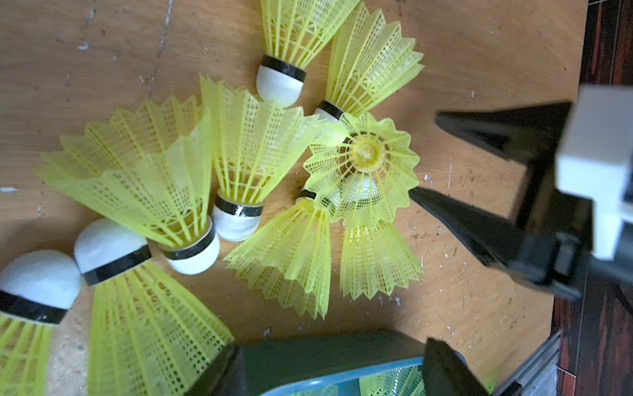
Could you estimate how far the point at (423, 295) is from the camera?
About 33.8 cm from the camera.
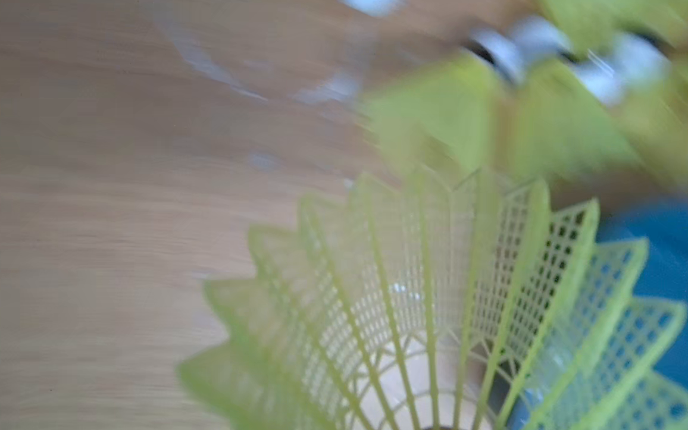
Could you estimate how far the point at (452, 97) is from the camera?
About 20.9 cm from the camera.
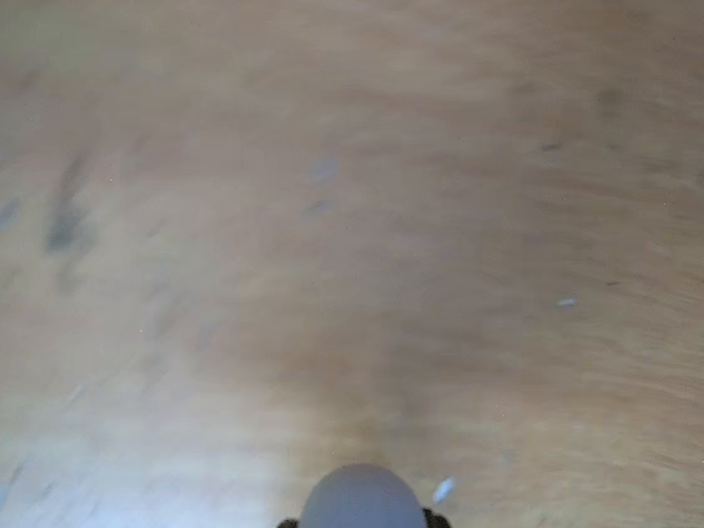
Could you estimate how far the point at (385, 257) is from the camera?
About 13.4 cm from the camera.
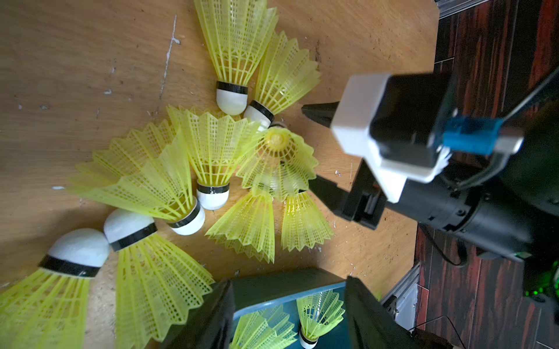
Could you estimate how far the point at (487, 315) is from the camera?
About 54.5 cm from the camera.
